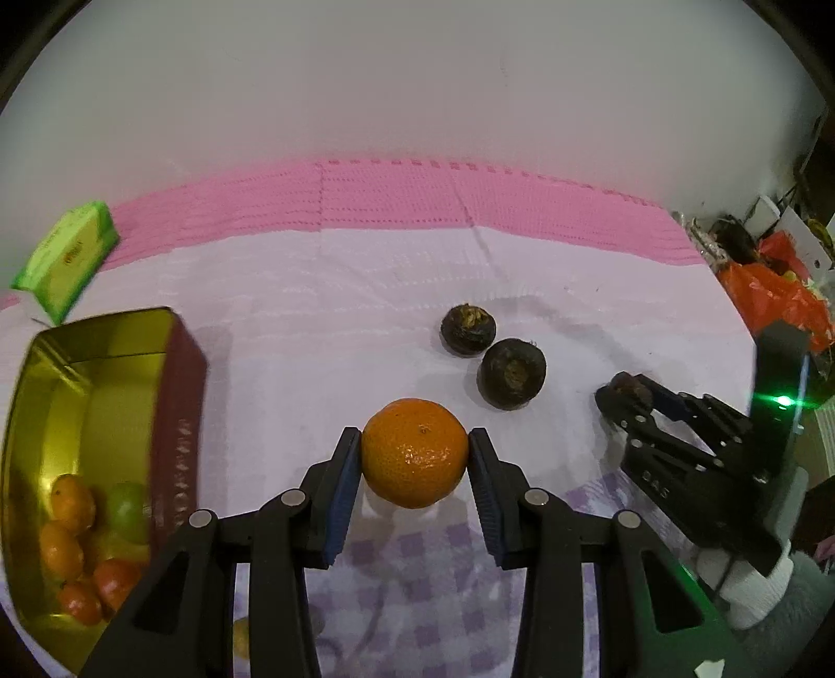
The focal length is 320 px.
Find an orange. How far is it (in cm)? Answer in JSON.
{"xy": [416, 446], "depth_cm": 10.1}
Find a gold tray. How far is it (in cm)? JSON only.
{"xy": [143, 389], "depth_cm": 12.1}
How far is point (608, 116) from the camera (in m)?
0.307
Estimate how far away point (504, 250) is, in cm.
28.0
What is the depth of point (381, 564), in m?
0.137
